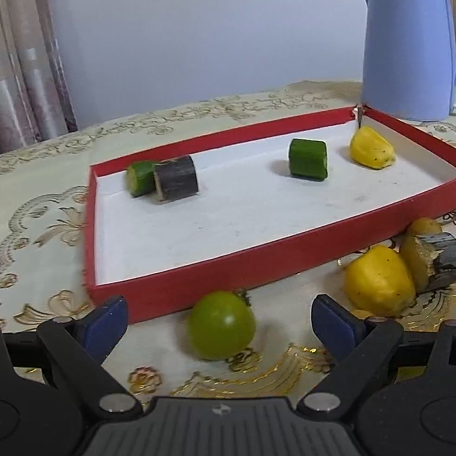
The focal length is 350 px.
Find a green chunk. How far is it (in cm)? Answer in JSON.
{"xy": [307, 155], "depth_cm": 29.7}
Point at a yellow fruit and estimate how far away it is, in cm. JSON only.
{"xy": [380, 286], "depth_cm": 17.3}
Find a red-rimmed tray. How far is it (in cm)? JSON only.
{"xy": [255, 224], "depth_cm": 26.3}
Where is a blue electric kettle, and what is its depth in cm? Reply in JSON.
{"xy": [413, 73], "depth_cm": 40.9}
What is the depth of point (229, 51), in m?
1.034
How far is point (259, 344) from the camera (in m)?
0.178
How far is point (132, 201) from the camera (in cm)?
31.6
